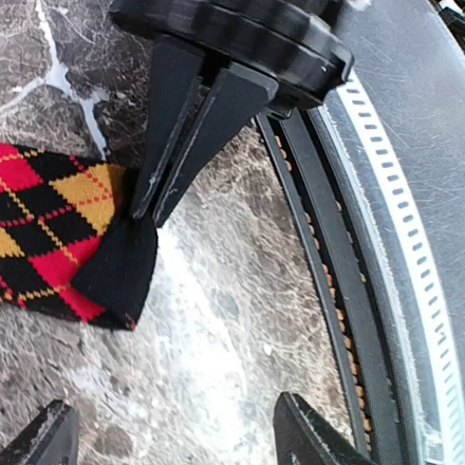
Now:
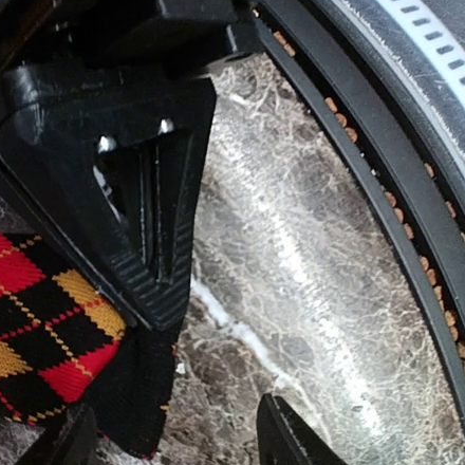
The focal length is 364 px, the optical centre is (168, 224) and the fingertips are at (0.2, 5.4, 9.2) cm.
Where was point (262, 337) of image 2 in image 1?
[204, 289]
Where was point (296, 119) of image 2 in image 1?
[252, 143]
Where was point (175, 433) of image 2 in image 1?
[126, 356]
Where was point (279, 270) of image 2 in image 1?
[222, 242]
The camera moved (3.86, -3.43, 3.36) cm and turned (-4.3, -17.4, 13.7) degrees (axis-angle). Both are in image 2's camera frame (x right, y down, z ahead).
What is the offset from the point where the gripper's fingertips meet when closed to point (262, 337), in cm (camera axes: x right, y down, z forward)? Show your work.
Match in image 1: (204, 289)
Lens distortion: small
Corrected for the turn = (204, 289) rotated by (4.3, 17.4, -13.7) degrees = (334, 241)
Shift in y = 241 - 337 = -96 px
Pixels from centre = 241 - 224 = 17 px
Depth = (focal length * move down - pixels from centre * move ahead) / shift = (364 * (-3.43) - 17 * 3.36) / (-96) = (-1248.52 - 57.12) / (-96) = -1305.64 / (-96) = 13.6 cm
Right of the camera: about 3.7 cm
Down from the camera: about 4.5 cm
From the fingertips = (right, down, depth) - fingertips = (3.7, 4.5, 13.6) - (0.2, 5.4, 9.2) = (3.5, -0.9, 4.4) cm
Is that point where the fingertips would close? no
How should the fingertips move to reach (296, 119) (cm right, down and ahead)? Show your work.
Match in image 1: (252, 143)
Lens distortion: too large to triangulate
Depth: about 14.8 cm
Right of the camera: about 5.6 cm
Down from the camera: about -4.6 cm
From the fingertips = (right, down, depth) - fingertips = (5.6, -4.6, 14.8) - (0.2, 5.4, 9.2) = (5.4, -10.0, 5.6) cm
Is that point where the fingertips would close? no
